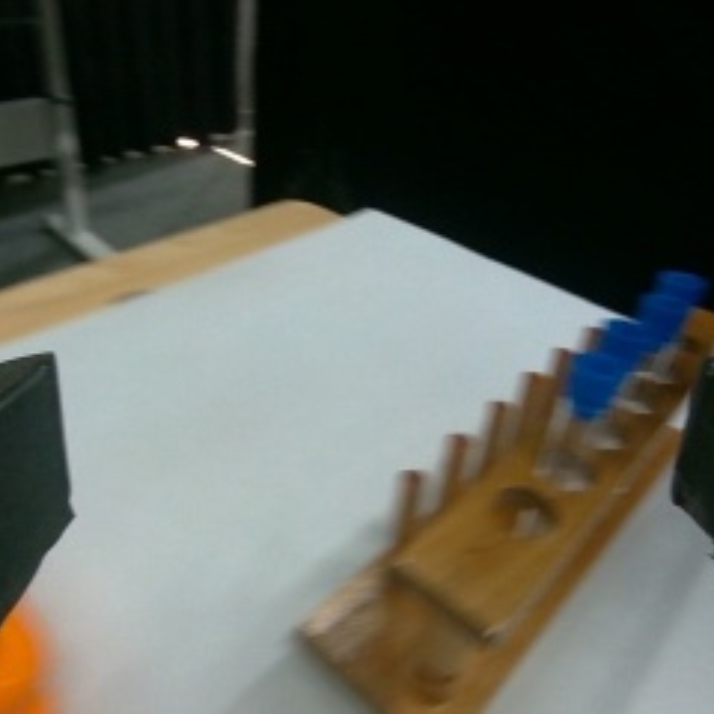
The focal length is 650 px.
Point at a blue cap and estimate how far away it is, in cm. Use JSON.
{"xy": [596, 379], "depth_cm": 20.6}
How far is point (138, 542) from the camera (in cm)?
29.1
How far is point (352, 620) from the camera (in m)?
0.25
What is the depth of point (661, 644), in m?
0.27
